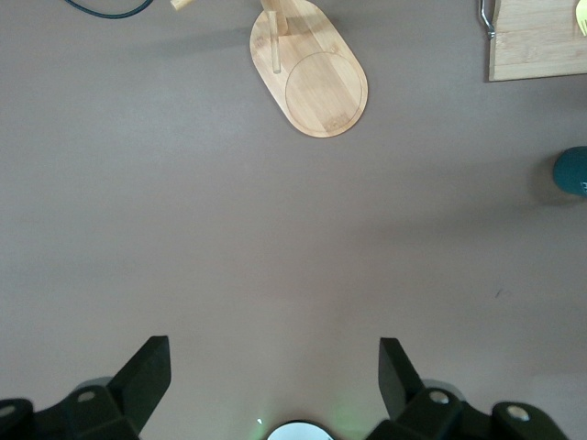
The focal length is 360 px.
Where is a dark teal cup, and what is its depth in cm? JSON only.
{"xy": [570, 171], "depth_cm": 53.9}
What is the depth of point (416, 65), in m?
0.550
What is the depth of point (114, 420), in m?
0.088
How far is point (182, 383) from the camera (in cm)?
70.2
